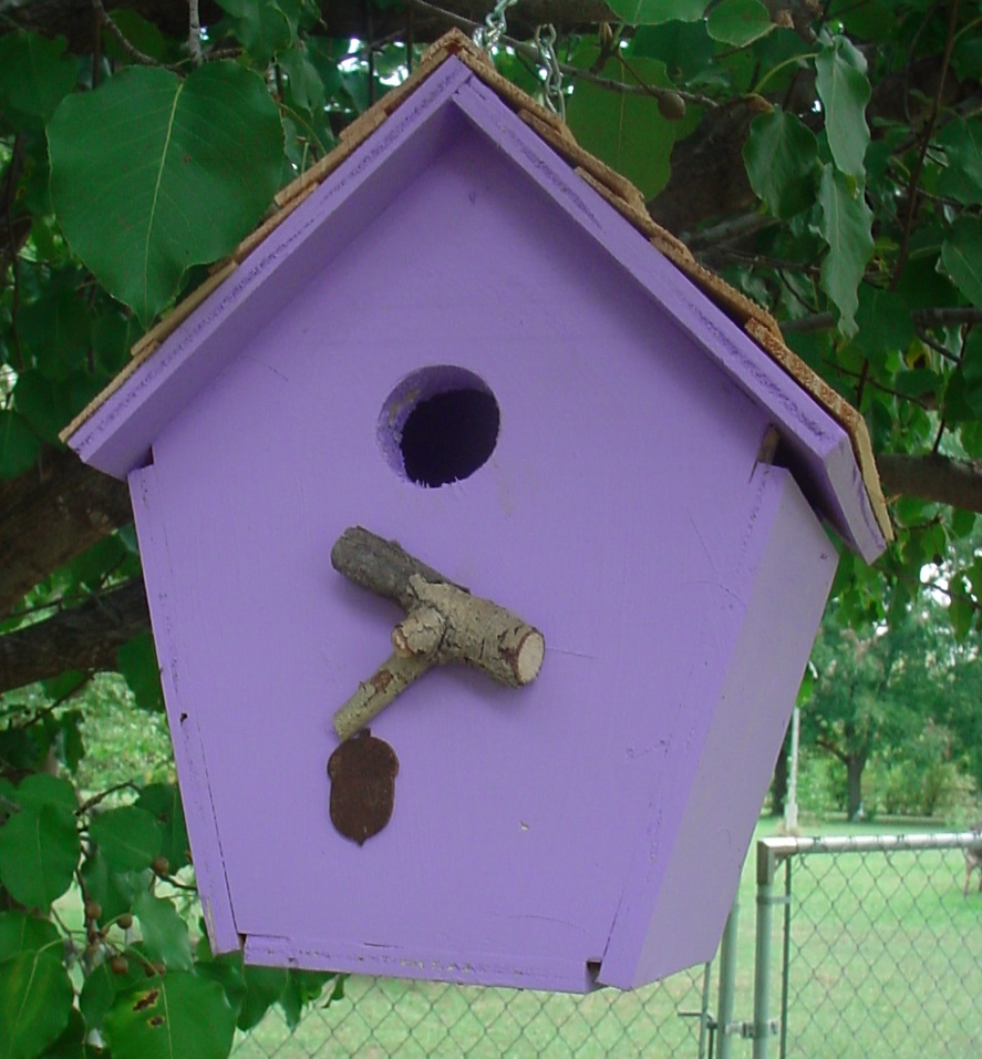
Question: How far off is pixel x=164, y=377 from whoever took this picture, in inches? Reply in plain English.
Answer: The z-distance from the camera to pixel x=164, y=377 is 20.5 in.

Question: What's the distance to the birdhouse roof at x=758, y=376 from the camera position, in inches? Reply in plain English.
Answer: In this image, the depth of the birdhouse roof at x=758, y=376 is roughly 18.9 in.

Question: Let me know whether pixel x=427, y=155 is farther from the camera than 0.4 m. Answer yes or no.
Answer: yes

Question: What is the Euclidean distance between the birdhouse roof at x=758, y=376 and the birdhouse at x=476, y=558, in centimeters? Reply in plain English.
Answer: From the birdhouse roof at x=758, y=376 to the birdhouse at x=476, y=558 it is 8.7 cm.

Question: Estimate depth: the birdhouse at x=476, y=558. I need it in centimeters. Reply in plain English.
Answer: The birdhouse at x=476, y=558 has a depth from the camera of 50.4 cm.

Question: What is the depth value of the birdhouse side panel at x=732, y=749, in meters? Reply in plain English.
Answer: The distance between the lens and the birdhouse side panel at x=732, y=749 is 0.519 m.

